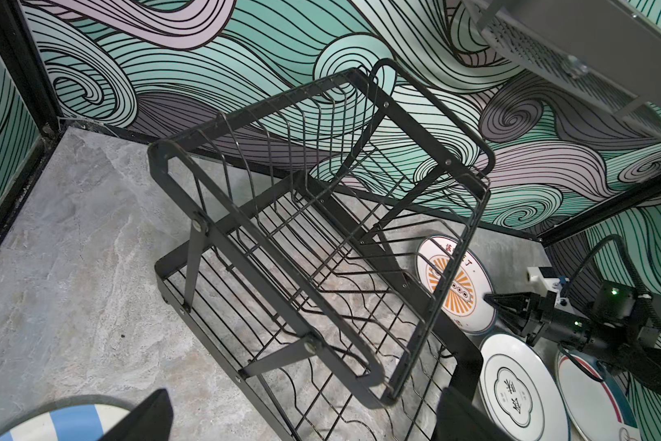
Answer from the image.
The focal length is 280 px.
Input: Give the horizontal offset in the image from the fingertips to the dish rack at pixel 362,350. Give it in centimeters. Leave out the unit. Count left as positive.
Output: -2.8
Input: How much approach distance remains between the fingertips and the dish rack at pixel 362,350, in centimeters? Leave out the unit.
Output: 3.3
